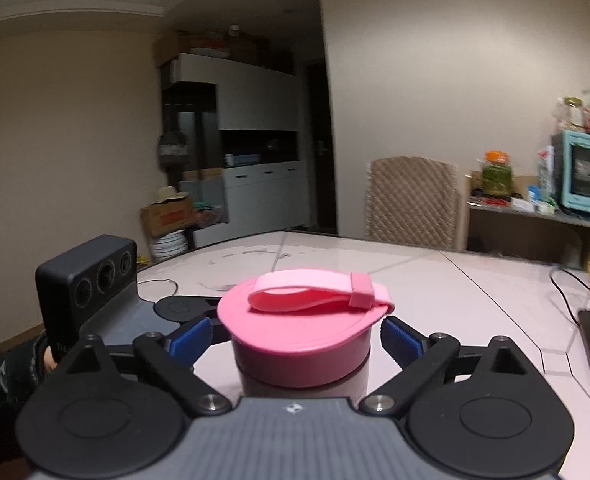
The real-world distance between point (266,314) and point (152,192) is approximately 2.384 m.
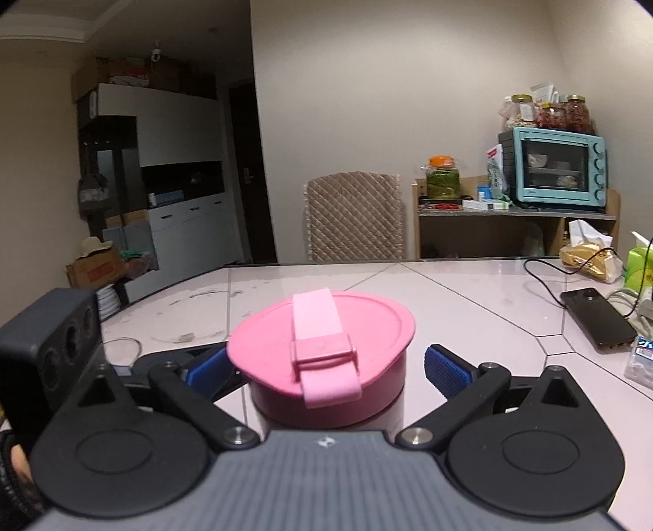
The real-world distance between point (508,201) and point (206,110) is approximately 2.789 m.
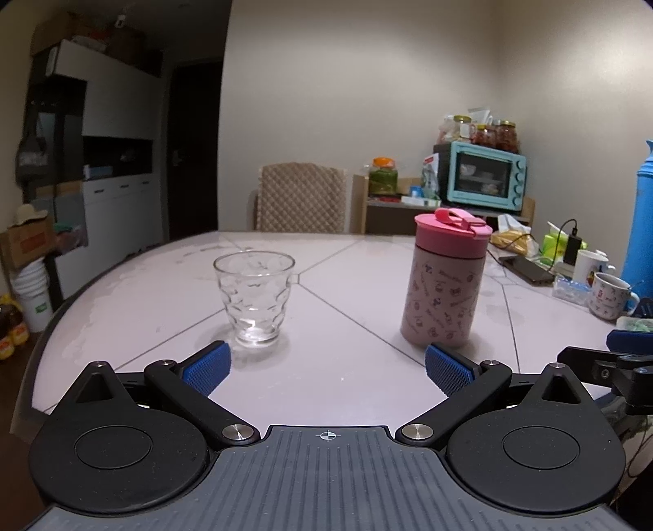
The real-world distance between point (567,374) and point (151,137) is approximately 3.324 m.
